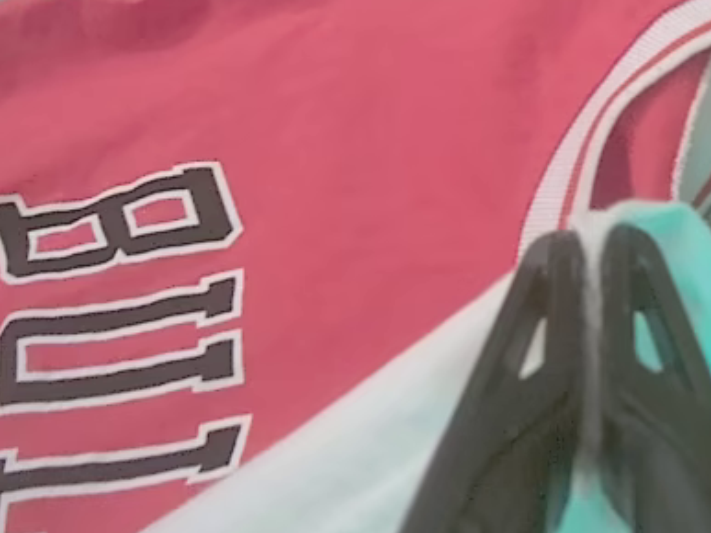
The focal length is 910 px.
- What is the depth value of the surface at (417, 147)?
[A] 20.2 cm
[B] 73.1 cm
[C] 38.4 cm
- A
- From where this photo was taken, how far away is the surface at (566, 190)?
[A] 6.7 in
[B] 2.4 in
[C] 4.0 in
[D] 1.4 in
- A
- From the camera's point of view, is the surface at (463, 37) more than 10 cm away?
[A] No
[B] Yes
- B
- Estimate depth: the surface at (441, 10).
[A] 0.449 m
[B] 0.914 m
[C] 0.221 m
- C
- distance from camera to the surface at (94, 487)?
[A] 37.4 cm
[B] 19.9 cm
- B
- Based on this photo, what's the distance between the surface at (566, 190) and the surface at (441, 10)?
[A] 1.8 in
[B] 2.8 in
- B
